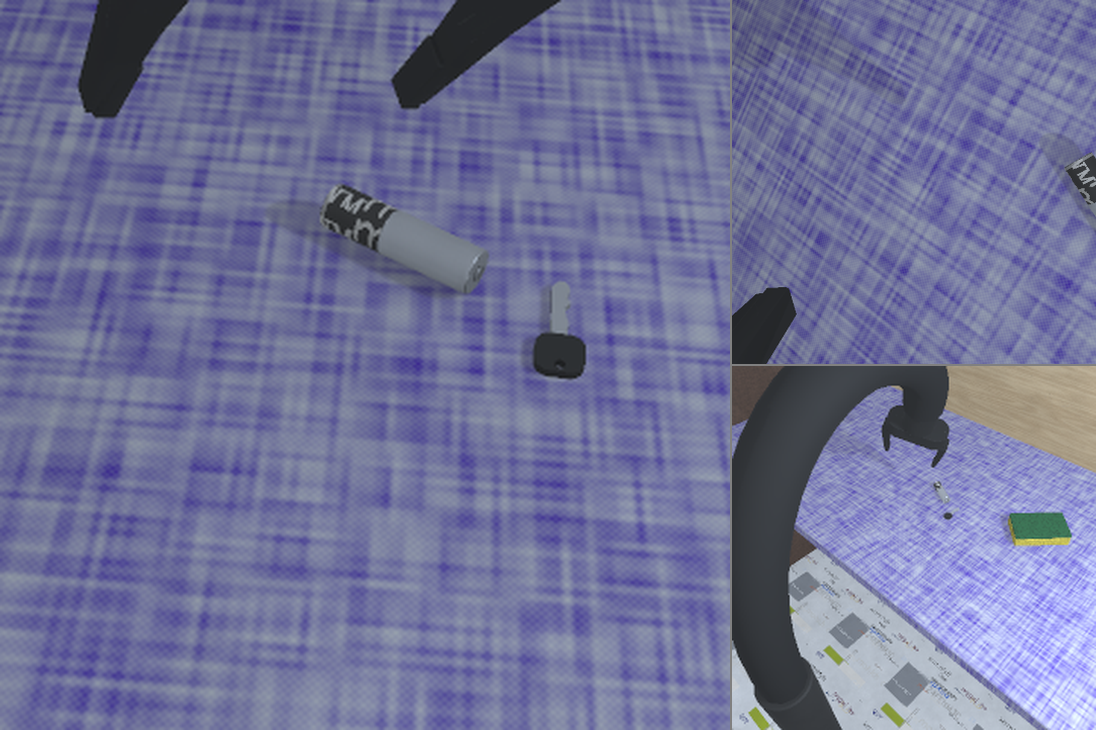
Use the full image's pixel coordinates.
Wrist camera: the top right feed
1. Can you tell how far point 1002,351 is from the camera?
18.8 cm
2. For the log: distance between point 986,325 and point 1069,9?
22.0 cm
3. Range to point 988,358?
19.2 cm
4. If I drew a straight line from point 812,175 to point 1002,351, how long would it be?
19.8 cm
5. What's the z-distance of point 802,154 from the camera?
25.4 cm
